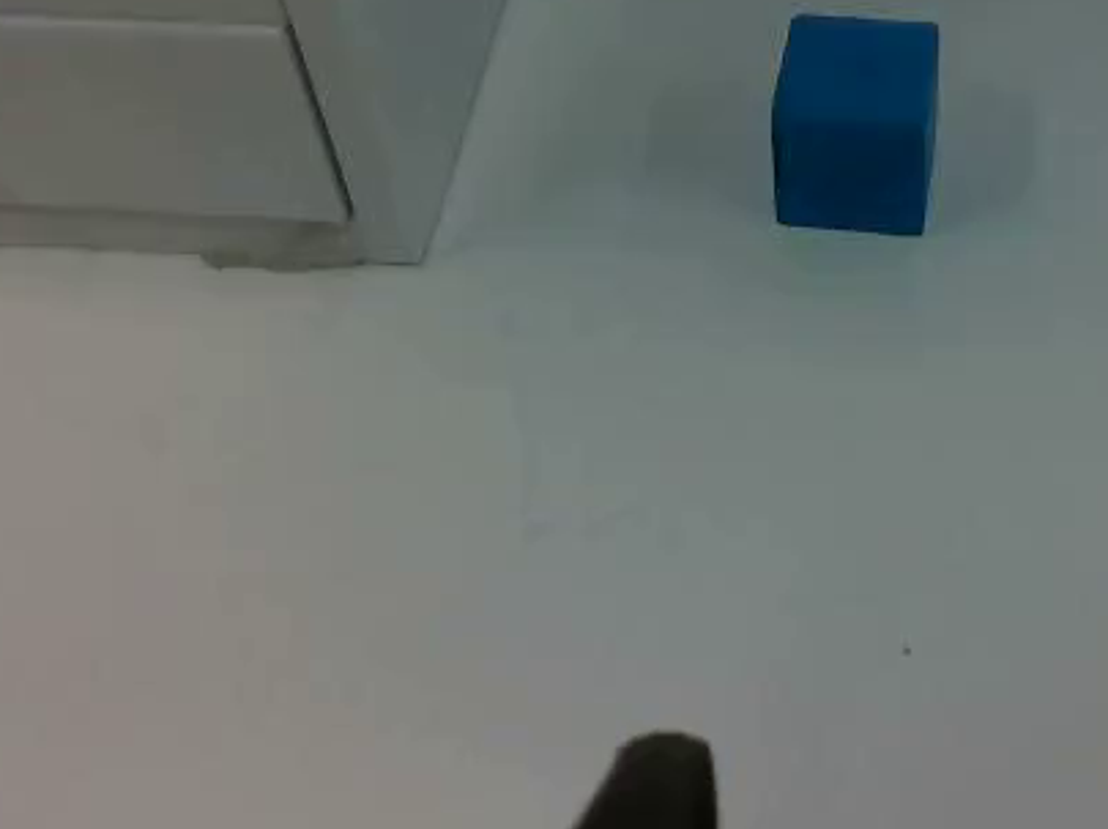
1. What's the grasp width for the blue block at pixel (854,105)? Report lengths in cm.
roughly 5.0 centimetres
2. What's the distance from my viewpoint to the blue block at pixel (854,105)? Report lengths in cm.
roughly 50.6 centimetres
